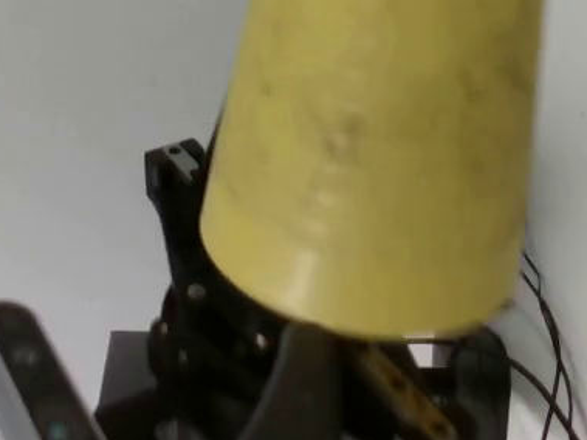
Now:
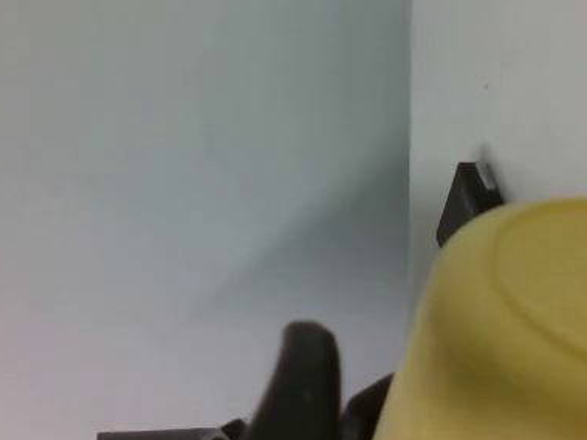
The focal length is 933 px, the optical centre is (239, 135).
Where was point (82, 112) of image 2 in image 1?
[99, 34]
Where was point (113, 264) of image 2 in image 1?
[123, 177]
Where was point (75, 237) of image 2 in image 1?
[88, 151]
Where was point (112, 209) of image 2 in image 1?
[123, 127]
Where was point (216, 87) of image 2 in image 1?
[225, 17]
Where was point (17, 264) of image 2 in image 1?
[34, 172]
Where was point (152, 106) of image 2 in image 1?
[165, 32]
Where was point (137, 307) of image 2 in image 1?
[143, 219]
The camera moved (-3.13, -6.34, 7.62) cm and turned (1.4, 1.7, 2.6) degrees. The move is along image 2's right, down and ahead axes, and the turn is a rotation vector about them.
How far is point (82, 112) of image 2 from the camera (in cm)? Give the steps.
Same point in image 1: (99, 34)
Lens distortion: small
With the camera's turn undone = (99, 34) rotated by (-1.4, -1.7, -2.6) degrees = (67, 64)
Disparity in y = 64 - 112 = -48 px
Pixels from centre = 64 - 135 = -71 px
Depth = (focal length * move down - pixels from centre * move ahead) / disparity = (933 * (-6.34) - (-71) * 7.62) / (-48) = (-5915.22 - (-541.02)) / (-48) = -5374.2 / (-48) = 112.0 cm
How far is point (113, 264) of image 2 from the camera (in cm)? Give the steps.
Same point in image 1: (123, 177)
Lens distortion: small
With the camera's turn undone = (123, 177) rotated by (-1.4, -1.7, -2.6) degrees = (97, 206)
Disparity in y = 206 - 264 = -58 px
Pixels from centre = 206 - 135 = 71 px
Depth = (focal length * move down - pixels from centre * move ahead) / disparity = (933 * (-6.34) - 71 * 7.62) / (-58) = (-5915.22 - 541.02) / (-58) = -6456.24 / (-58) = 111.3 cm
